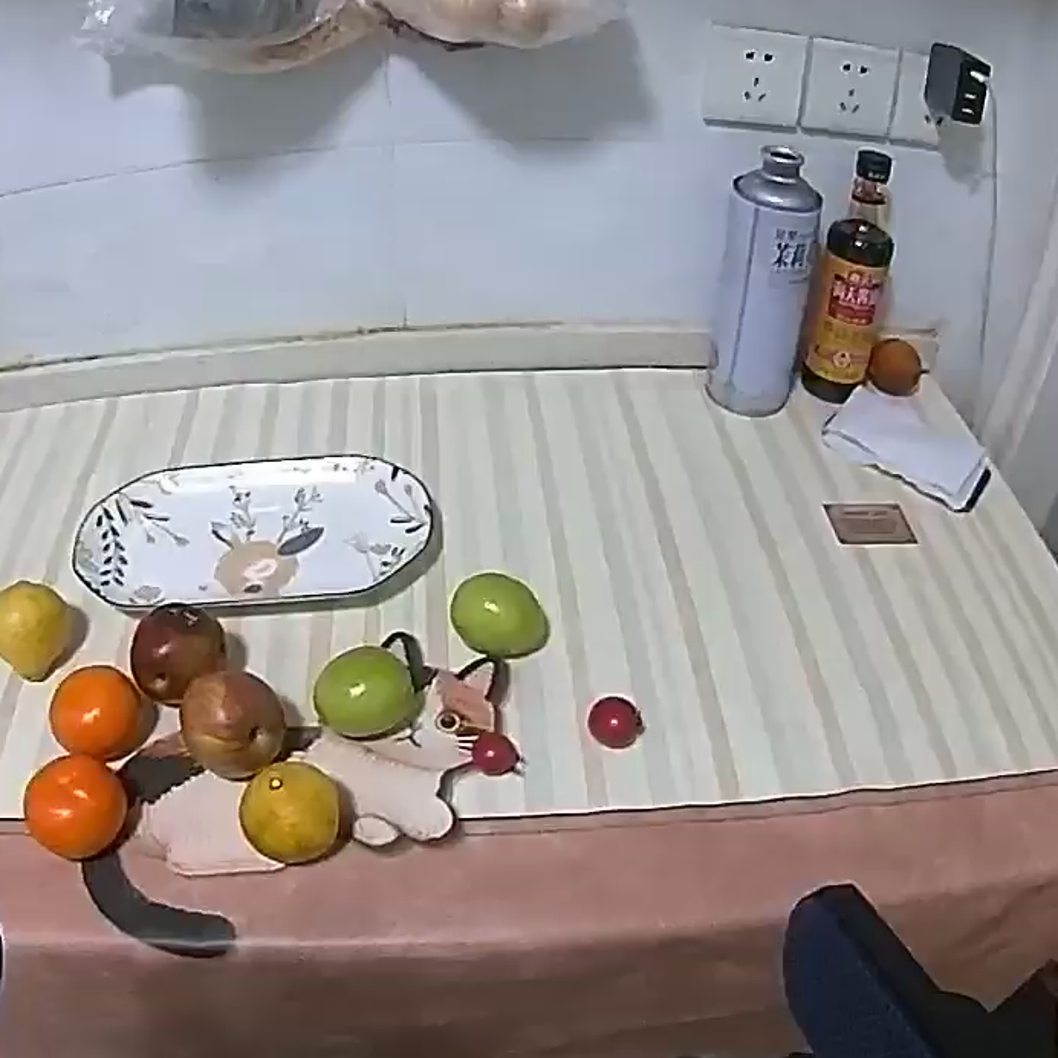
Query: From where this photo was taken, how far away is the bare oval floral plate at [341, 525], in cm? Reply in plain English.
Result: Along the camera's viewing axis, the bare oval floral plate at [341, 525] is 74.6 centimetres out.
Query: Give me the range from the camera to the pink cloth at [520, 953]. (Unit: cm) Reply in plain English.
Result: The pink cloth at [520, 953] has a depth from the camera of 51.8 centimetres.
